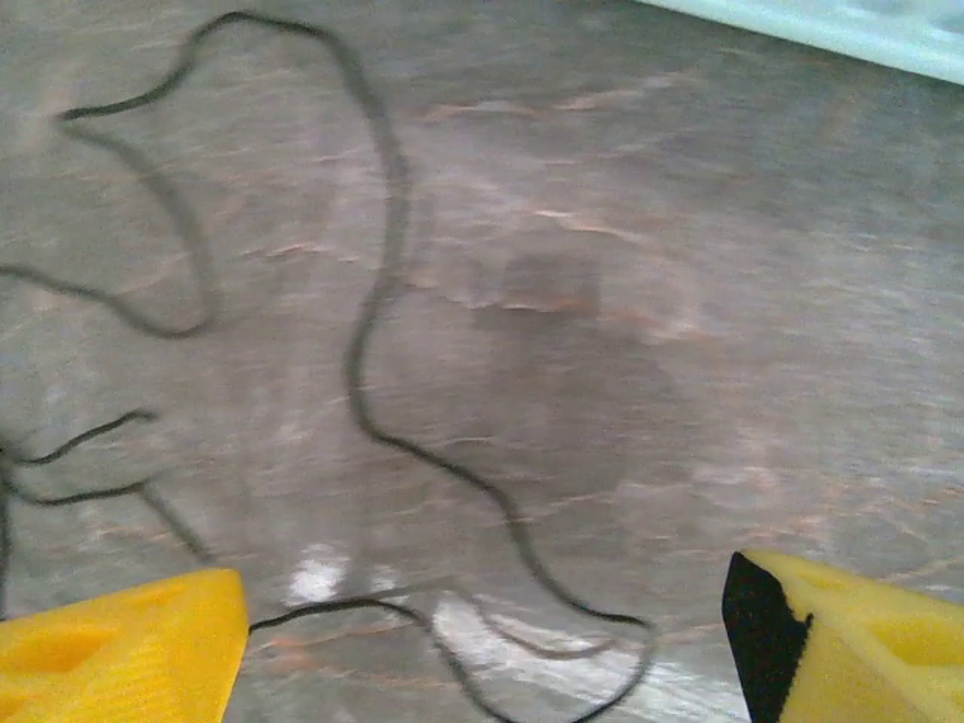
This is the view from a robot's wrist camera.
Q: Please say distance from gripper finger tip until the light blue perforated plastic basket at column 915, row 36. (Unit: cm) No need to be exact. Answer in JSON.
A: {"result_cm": 12}
